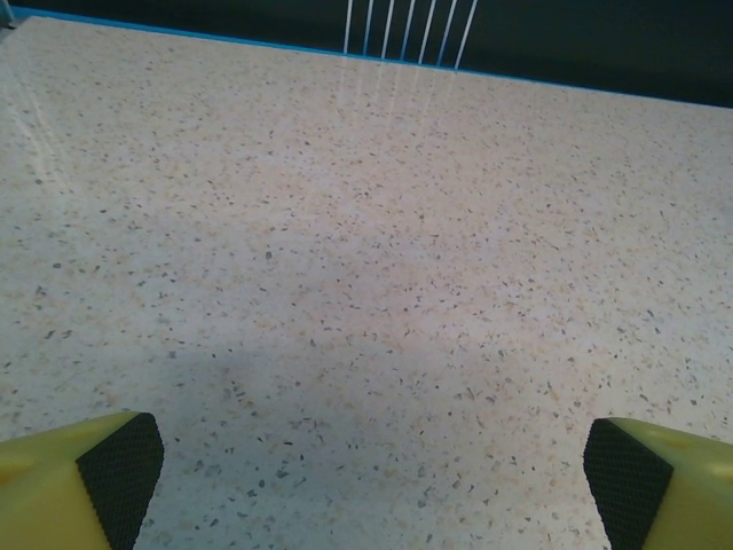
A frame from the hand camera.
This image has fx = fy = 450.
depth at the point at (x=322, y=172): 28.6 centimetres
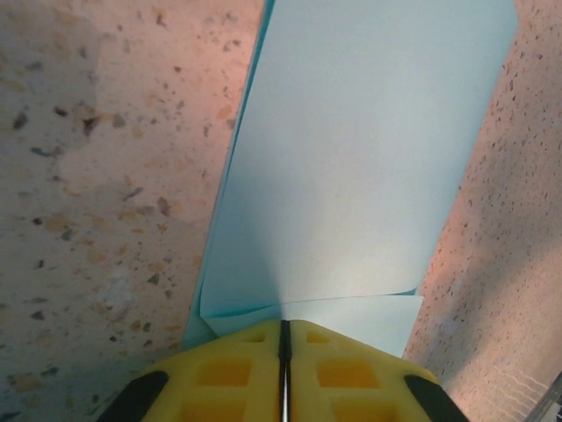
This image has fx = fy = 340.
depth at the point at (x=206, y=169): 6.8 centimetres
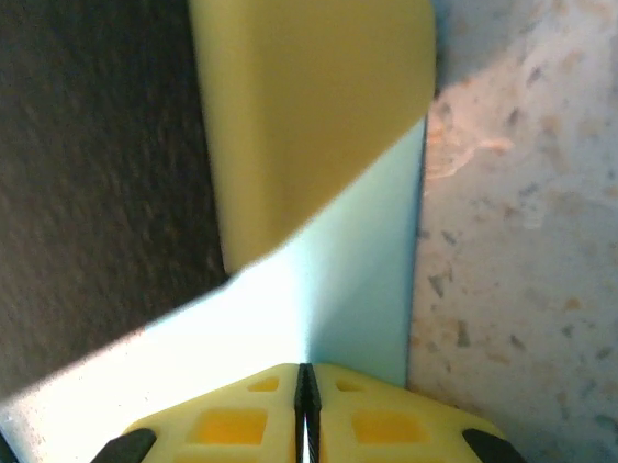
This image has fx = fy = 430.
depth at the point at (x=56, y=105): 3.0 centimetres
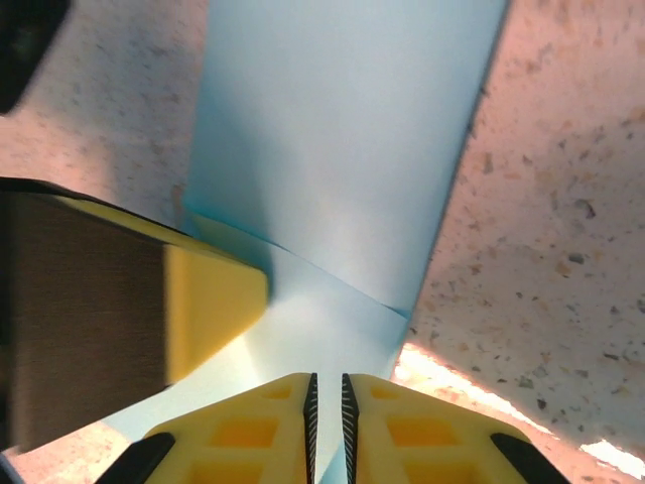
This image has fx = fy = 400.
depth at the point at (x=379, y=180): 10.6 centimetres
